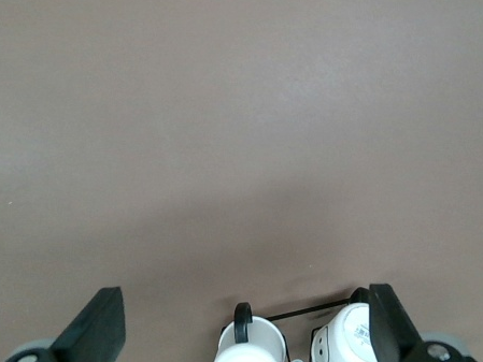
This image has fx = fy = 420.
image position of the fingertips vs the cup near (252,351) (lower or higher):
higher
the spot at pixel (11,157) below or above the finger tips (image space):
above
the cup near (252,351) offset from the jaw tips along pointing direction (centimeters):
31.9
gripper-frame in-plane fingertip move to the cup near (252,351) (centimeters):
1.4 left and 23.7 down
